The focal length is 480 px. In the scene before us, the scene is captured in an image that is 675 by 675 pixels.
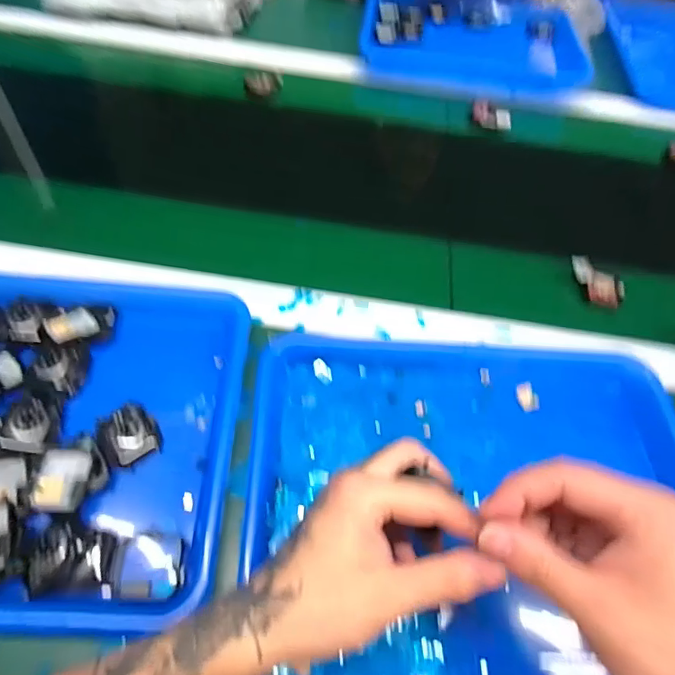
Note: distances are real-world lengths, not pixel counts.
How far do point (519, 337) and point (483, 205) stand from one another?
0.723 meters

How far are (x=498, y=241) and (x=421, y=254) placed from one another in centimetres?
19.6

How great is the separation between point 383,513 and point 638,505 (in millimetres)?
113

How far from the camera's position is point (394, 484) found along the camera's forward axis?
0.843 feet

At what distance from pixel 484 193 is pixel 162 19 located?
726 mm

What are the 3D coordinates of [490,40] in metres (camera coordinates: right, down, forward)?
(0.233, -0.453, 0.705)

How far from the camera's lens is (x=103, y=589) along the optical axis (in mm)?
313

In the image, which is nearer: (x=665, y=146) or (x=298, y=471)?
(x=298, y=471)

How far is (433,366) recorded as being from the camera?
0.414 metres

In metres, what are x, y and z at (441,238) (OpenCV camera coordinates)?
(0.245, -0.237, 1.123)

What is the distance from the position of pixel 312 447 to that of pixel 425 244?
0.777 metres

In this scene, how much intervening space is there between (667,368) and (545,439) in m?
0.157

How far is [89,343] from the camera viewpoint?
1.274 feet

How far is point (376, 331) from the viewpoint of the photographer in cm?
43.7

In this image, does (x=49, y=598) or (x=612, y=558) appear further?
(x=49, y=598)

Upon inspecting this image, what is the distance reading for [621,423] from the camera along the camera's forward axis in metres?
0.403

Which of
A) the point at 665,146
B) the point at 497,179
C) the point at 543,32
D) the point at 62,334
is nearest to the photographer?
the point at 62,334

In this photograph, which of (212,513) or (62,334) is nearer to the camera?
(212,513)

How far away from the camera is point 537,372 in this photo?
0.424 metres

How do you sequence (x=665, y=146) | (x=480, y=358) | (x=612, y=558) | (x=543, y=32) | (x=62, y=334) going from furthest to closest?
1. (x=543, y=32)
2. (x=665, y=146)
3. (x=480, y=358)
4. (x=62, y=334)
5. (x=612, y=558)

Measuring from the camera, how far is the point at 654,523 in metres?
0.216

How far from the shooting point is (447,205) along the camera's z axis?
1.097 m

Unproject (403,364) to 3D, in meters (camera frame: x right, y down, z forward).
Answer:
(0.056, 0.022, 0.412)
